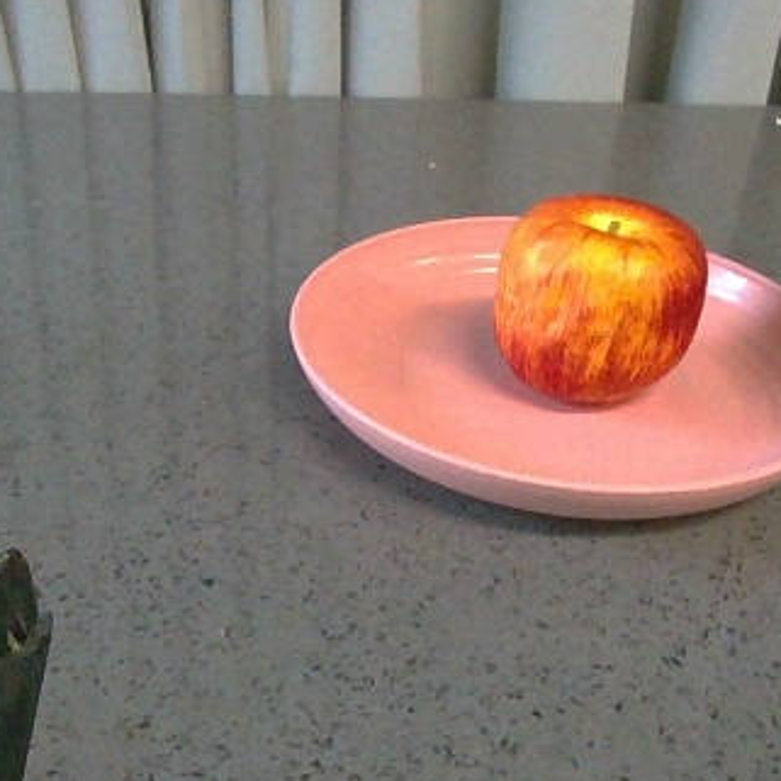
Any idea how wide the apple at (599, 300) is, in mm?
about 65 mm
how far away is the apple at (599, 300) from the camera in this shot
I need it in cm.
about 30.0 cm
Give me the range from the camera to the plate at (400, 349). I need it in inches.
about 14.5 in
